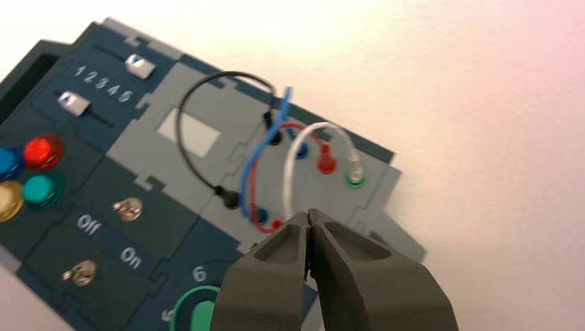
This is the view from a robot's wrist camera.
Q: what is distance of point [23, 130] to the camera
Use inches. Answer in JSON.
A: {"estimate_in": 11.2}
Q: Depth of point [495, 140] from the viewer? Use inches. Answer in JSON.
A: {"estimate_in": 12.6}
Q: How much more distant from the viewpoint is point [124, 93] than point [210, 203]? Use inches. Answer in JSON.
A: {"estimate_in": 1.6}
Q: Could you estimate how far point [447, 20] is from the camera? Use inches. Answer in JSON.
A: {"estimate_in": 14.4}
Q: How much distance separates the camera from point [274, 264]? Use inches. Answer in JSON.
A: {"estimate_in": 3.3}
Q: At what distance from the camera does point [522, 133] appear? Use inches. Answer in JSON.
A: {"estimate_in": 12.5}
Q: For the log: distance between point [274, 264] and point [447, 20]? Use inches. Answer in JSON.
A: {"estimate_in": 14.8}
